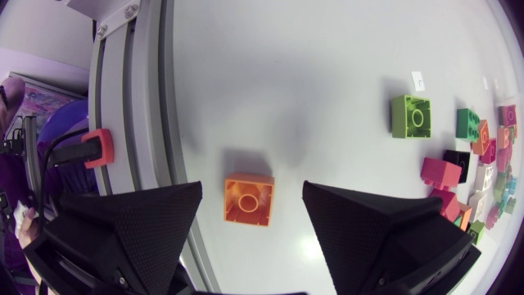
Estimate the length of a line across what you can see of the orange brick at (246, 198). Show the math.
Physical size ≈ 3.1 cm
Endpoints: (224, 197), (272, 201)
Size in pixels = sqrt((272 - 224)^2 + (201 - 197)^2) = 48 px
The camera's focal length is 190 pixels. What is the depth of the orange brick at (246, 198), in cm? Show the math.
Depth = focal length * physical size / size in pixels = 190 * 3.1 / 48 = 12.3 cm
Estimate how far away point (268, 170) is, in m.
0.136
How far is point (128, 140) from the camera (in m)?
0.110
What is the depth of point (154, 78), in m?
0.113
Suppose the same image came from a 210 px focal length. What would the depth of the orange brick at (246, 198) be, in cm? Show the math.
Depth = focal length * physical size / size in pixels = 210 * 3.1 / 48 = 13.6 cm
